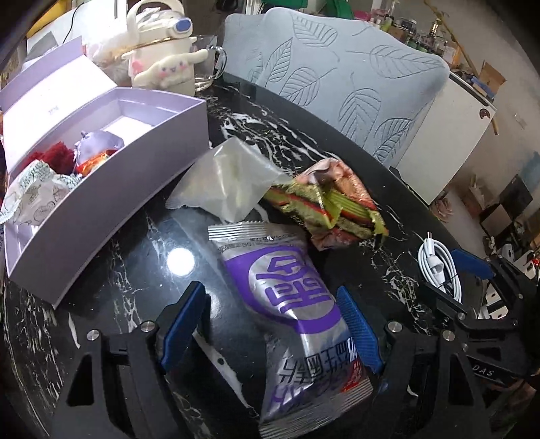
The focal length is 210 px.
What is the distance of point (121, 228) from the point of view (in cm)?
14.1

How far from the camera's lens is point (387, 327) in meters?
0.068

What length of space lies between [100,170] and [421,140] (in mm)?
1571

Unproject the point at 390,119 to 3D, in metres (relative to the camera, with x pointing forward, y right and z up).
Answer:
(0.288, 0.218, 0.195)

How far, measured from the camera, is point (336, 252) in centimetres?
15.1

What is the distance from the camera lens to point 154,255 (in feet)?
0.436

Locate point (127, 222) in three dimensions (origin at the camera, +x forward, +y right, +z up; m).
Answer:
(0.144, -0.119, 0.005)

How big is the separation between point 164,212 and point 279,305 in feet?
0.401

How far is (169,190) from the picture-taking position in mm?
166

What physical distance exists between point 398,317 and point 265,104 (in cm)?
32.1

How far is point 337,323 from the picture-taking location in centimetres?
8.3

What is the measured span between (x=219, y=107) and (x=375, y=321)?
315 millimetres

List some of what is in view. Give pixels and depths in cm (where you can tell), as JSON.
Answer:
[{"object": "glass mug", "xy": [210, 70]}, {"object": "cream plush kettle", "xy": [165, 63], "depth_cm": 16.3}, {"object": "open lilac box", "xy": [111, 189], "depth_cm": 11.7}, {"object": "clear plastic pouch", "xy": [230, 182]}]

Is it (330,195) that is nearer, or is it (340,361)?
(340,361)

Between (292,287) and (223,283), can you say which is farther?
(223,283)

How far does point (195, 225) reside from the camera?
151mm

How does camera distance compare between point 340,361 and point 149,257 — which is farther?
point 149,257

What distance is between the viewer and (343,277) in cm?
14.0
